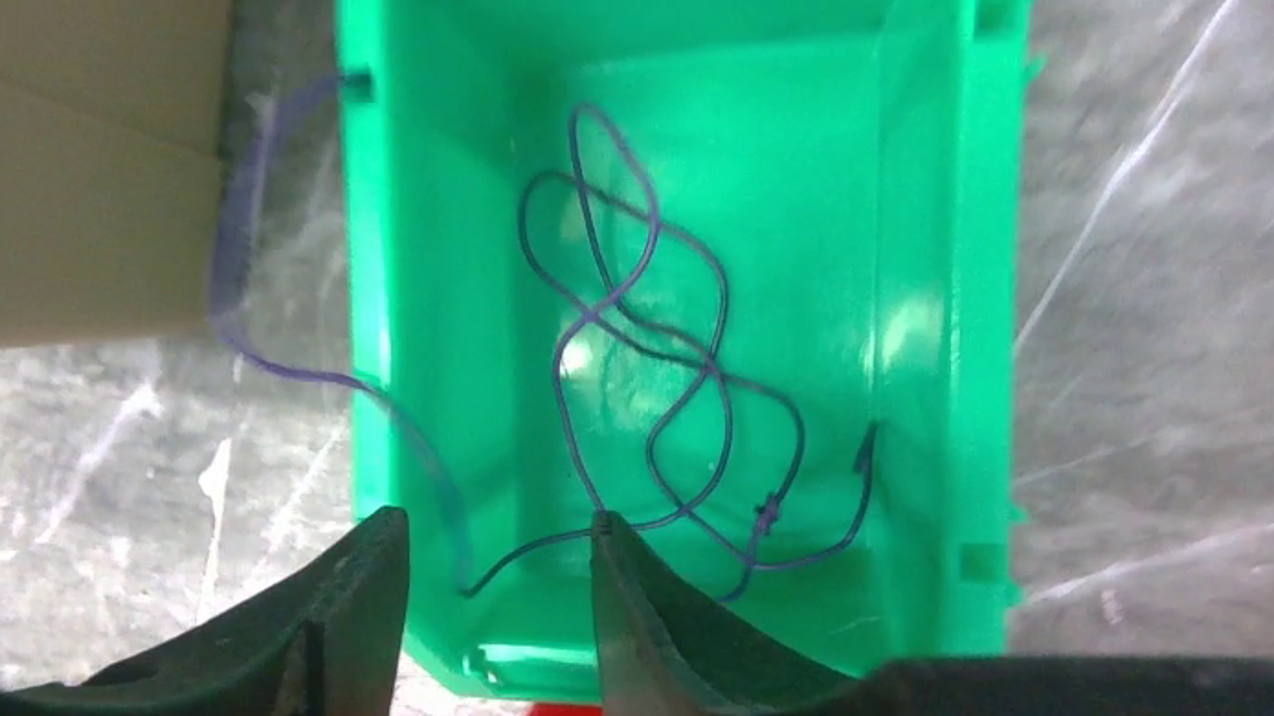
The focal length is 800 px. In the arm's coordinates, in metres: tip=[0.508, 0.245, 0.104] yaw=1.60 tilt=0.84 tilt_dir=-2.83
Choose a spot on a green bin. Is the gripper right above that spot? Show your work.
Green bin: at (812, 105)
Where the gripper would land: (592, 469)
Offset right in the image ≈ 0.057 m
Offset up in the image ≈ 0.096 m
Image right, in the arm's axes = (cos(yaw), sin(yaw)) = (cos(1.60), sin(1.60)) = (-0.029, 1.000)
Image up, in the arm's axes = (-sin(yaw), cos(yaw)) = (-1.000, -0.029)
Move = offset right × image right + offset up × image up = 0.057 × (-0.029, 1.000) + 0.096 × (-1.000, -0.029) = (-0.098, 0.054) m
Goal = tip + move = (0.508, 0.245) + (-0.098, 0.054) = (0.410, 0.299) m
Distance to move = √((-0.098)² + 0.054²) = 0.112 m
Lined up (within 0.02 m)? 0.112 ≥ 0.02, so no
